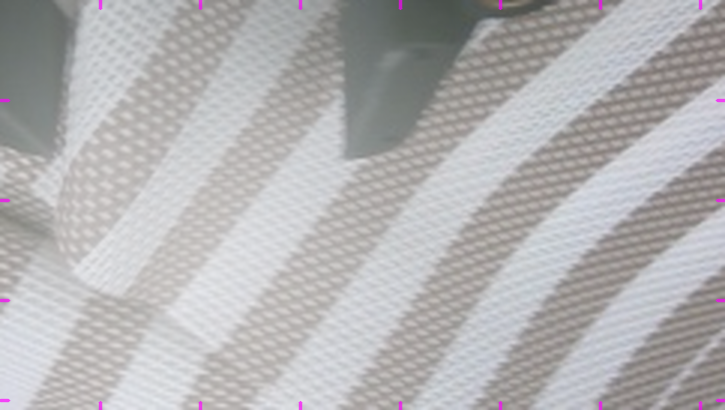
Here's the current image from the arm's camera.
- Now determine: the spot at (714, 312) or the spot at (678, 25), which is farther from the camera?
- The spot at (714, 312).
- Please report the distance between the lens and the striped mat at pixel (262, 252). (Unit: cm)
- 12.5 centimeters.
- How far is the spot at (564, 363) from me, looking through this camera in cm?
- 15.1 centimeters.
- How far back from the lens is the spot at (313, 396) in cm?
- 13.2 centimeters.
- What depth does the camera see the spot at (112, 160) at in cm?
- 8.8 centimeters.
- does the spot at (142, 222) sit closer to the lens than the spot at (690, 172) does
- Yep.
